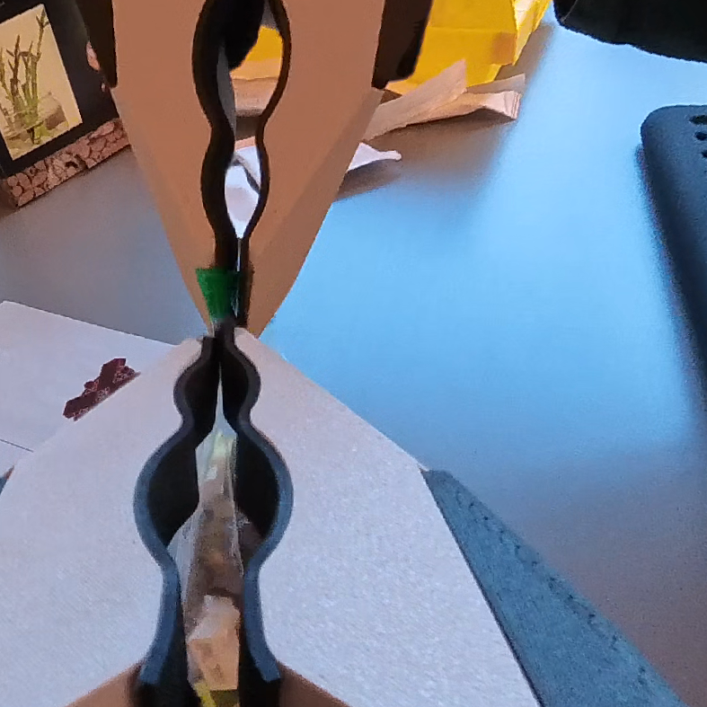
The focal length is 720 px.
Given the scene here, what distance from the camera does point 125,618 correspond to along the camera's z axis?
71mm

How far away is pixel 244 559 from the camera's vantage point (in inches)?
6.99

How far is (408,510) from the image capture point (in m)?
0.091

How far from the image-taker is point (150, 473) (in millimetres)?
92

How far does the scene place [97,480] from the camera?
0.089 metres

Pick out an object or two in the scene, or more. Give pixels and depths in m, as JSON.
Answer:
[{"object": "counter", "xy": [482, 382], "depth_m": 0.385}]

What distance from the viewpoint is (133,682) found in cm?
6.5
